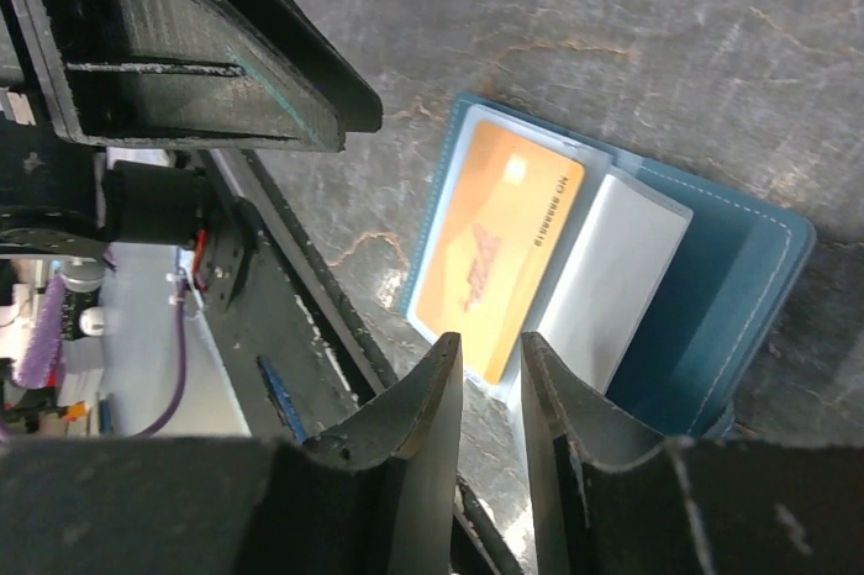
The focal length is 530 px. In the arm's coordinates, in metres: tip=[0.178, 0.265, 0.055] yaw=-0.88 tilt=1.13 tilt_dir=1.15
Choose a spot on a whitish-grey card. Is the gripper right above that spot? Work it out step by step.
Whitish-grey card: pixel (611, 279)
Where the gripper would land: (586, 336)
Offset right in the picture ~ 0.033 m
Offset up in the picture ~ 0.017 m
Picture right, in the arm's axes = (cos(yaw), sin(yaw)) = (cos(-0.88), sin(-0.88)) = (0.637, -0.771)
Picture up, in the arm's axes = (-sin(yaw), cos(yaw)) = (0.771, 0.637)
Move = offset right * picture right + offset up * picture up = 0.033 * (0.637, -0.771) + 0.017 * (0.771, 0.637) = (0.034, -0.015) m
Goal = tip + move = (0.178, 0.265) + (0.034, -0.015) = (0.212, 0.250) m
Length of the move = sqrt(0.034**2 + (-0.015)**2) = 0.037 m
Lined up (within 0.02 m)? 0.037 >= 0.02, so no
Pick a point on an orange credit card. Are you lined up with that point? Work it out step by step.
Orange credit card: pixel (500, 248)
Where the gripper would land: (586, 336)
Offset right in the picture ~ -0.024 m
Offset up in the picture ~ 0.031 m
Picture right, in the arm's axes = (cos(yaw), sin(yaw)) = (cos(-0.88), sin(-0.88)) = (0.637, -0.771)
Picture up, in the arm's axes = (-sin(yaw), cos(yaw)) = (0.771, 0.637)
Move = offset right * picture right + offset up * picture up = -0.024 * (0.637, -0.771) + 0.031 * (0.771, 0.637) = (0.009, 0.038) m
Goal = tip + move = (0.178, 0.265) + (0.009, 0.038) = (0.187, 0.303) m
Length of the move = sqrt(0.009**2 + 0.038**2) = 0.039 m
Lined up (within 0.02 m)? 0.039 >= 0.02, so no
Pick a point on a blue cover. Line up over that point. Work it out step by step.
Blue cover: pixel (728, 304)
Where the gripper would land: (586, 336)
Offset right in the picture ~ 0.061 m
Offset up in the picture ~ 0.011 m
Picture right, in the arm's axes = (cos(yaw), sin(yaw)) = (cos(-0.88), sin(-0.88)) = (0.637, -0.771)
Picture up, in the arm's axes = (-sin(yaw), cos(yaw)) = (0.771, 0.637)
Move = offset right * picture right + offset up * picture up = 0.061 * (0.637, -0.771) + 0.011 * (0.771, 0.637) = (0.047, -0.040) m
Goal = tip + move = (0.178, 0.265) + (0.047, -0.040) = (0.225, 0.225) m
Length of the move = sqrt(0.047**2 + (-0.040)**2) = 0.062 m
Lined up before moving (within 0.02 m)? 0.062 >= 0.02, so no
